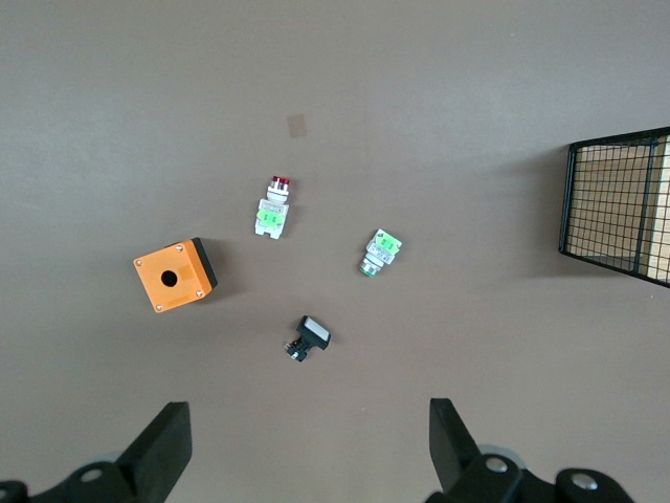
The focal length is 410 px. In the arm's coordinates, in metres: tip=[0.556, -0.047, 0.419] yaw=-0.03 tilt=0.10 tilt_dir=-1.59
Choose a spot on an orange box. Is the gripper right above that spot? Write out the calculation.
Orange box: at (178, 277)
Spot straight below the gripper: (330, 242)
Gap right in the picture ≈ -0.198 m
Gap up in the picture ≈ -0.032 m
Picture right, in the arm's axes = (cos(yaw), sin(yaw)) = (cos(-0.03), sin(-0.03)) = (1.000, -0.030)
Picture up, in the arm's axes = (-sin(yaw), cos(yaw)) = (0.030, 1.000)
Move = gap right * picture right + gap up * picture up = -0.198 * (1.000, -0.030) + (-0.032) * (0.030, 1.000) = (-0.199, -0.026) m
Target = tip + move = (0.556, -0.047) + (-0.199, -0.026) = (0.357, -0.073) m
Length of the move = sqrt((-0.199)^2 + (-0.026)^2) = 0.201 m
Lined up (within 0.02 m)? 0.201 >= 0.02, so no
